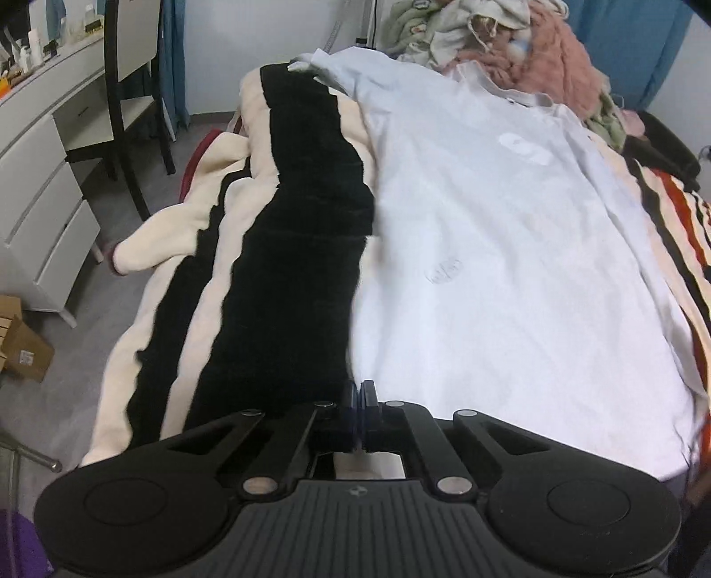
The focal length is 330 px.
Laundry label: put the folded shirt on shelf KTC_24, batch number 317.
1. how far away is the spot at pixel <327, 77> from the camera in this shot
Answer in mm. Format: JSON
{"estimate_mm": 397}
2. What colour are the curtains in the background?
The curtains are blue.
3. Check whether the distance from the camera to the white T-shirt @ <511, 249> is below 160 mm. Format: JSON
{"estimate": false}
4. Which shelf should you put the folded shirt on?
Shelf KTC_24
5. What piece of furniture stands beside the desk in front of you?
A chair
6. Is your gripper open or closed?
Your gripper is closed, with its fingertips together.
